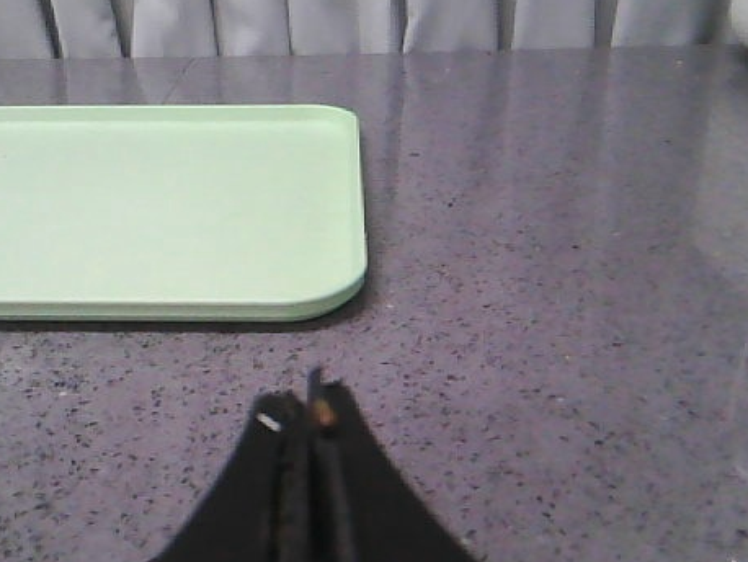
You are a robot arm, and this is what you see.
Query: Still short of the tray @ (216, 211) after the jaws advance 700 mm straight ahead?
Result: No
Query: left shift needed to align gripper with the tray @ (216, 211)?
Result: Yes
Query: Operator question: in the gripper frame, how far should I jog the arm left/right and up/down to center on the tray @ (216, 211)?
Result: Left: 42 mm; down: 61 mm
